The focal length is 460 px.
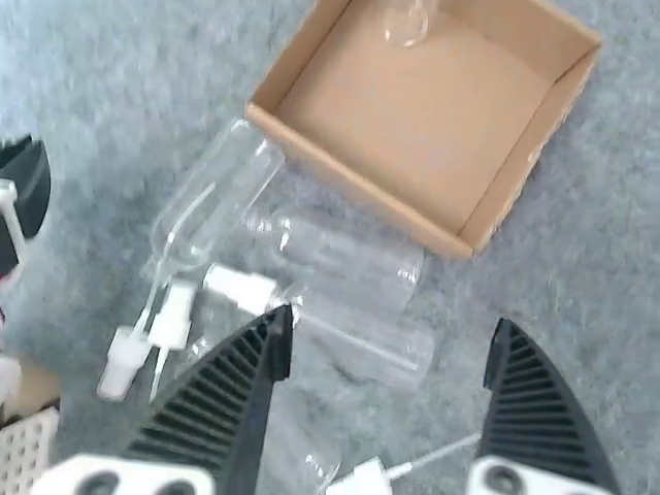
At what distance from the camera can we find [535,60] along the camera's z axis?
32.7cm

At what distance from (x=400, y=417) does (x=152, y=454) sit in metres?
0.249

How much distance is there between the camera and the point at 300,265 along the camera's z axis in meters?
0.316

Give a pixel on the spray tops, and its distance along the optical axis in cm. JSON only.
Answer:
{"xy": [170, 321], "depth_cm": 29.6}

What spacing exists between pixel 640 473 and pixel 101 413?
1.176 ft

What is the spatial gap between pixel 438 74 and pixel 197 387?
0.296m

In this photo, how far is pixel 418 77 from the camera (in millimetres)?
333

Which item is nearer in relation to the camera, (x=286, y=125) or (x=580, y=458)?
(x=580, y=458)

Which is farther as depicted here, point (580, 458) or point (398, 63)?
point (398, 63)

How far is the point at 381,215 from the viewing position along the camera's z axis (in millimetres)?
308

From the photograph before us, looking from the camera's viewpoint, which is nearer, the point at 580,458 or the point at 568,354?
the point at 580,458

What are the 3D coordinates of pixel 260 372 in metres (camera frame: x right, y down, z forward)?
(-0.019, 0.029, 0.110)

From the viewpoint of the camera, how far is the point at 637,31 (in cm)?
33.6

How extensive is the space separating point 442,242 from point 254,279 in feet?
0.392

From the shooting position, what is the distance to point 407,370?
312 millimetres

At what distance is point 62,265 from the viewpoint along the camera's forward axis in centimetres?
31.9

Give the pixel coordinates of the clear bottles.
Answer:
(211, 190)

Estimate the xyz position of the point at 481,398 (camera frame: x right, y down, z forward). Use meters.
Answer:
(0.095, 0.100, 0.312)

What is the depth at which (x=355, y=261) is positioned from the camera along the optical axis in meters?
0.317
